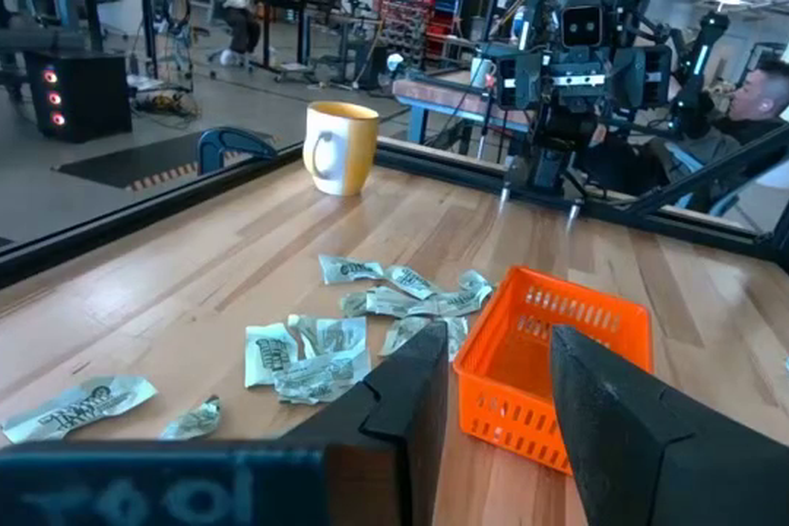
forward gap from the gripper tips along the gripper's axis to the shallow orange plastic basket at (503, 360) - 22.4 centimeters
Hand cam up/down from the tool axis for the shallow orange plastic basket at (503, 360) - down
